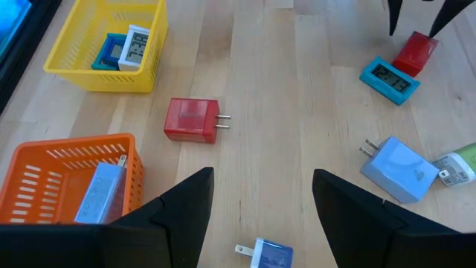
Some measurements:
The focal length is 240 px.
<question>How far do I shift left or right to line up with the orange bin at pixel x=44, y=175?</question>
<answer>21.2 centimeters to the left</answer>
<question>How far forward of the tool tip is the orange bin at pixel x=44, y=175, along the tool axis?</question>
<answer>12.0 centimeters</answer>
